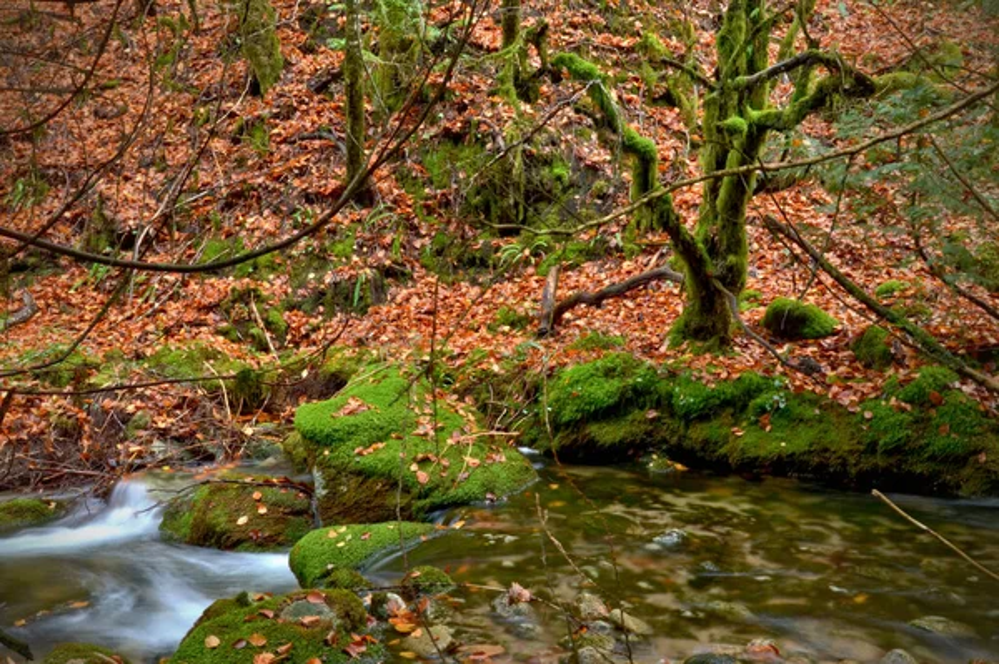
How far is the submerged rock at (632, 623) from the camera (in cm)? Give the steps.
Edge pixels: (608, 613), (651, 634)
Real span ≈ 28.0 cm
Span in the image = √((651 - 608)² + (634 - 613)²) = 48 px
Focal length ≈ 800 px
Depth = focal length × real span / span in the image = 800 × 28.0 / 48 = 466.7 cm
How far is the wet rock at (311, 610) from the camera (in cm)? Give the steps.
Edge pixels: (279, 614), (335, 615)
Real span ≈ 31.2 cm
Span in the image = √((335 - 279)² + (615 - 614)²) = 56 px
Depth = focal length × real span / span in the image = 800 × 31.2 / 56 = 445.7 cm
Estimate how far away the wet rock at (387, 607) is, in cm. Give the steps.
Edge pixels: (367, 605), (406, 605)
Real span ≈ 24.0 cm
Span in the image = 406 - 367 = 39 px
Depth = focal length × real span / span in the image = 800 × 24.0 / 39 = 492.3 cm
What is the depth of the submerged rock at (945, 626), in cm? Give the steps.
Edge pixels: (916, 618), (971, 636)
Real span ≈ 33.4 cm
Span in the image = √((971 - 916)² + (636 - 618)²) = 58 px
Depth = focal length × real span / span in the image = 800 × 33.4 / 58 = 460.7 cm
